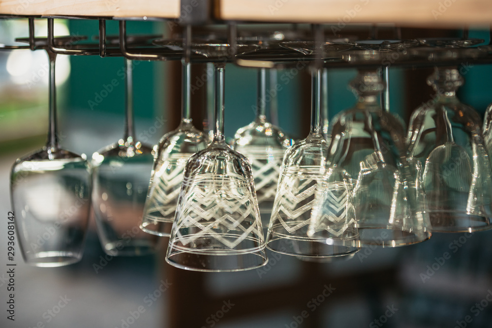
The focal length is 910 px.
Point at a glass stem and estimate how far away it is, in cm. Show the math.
Position in the image: (52, 105)
Edges: (52, 52), (53, 150)
Apparent span = √((53 − 52)² + (150 − 52)²) = 98 px
True span ≈ 8.9 cm
Depth = focal length × true span ÷ apparent span = 910 × 8.9 ÷ 98 = 82.6 cm
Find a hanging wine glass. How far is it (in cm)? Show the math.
Position in the image: (51, 197)
Edges: (50, 51), (51, 265)
Apparent span = √((51 − 50)² + (265 − 51)²) = 214 px
True span ≈ 20.3 cm
Depth = focal length × true span ÷ apparent span = 910 × 20.3 ÷ 214 = 86.3 cm
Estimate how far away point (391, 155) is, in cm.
77.5
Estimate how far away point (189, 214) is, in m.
0.76
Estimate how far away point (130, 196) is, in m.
0.92
